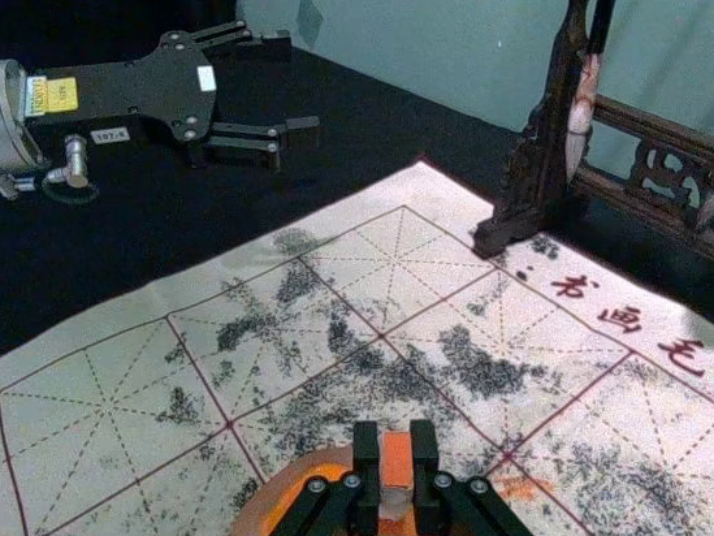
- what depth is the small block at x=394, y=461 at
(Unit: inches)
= 6.0
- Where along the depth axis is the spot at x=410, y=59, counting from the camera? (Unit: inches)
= 21.9
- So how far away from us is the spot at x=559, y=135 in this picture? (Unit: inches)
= 12.1
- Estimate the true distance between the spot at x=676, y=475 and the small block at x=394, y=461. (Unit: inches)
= 6.0
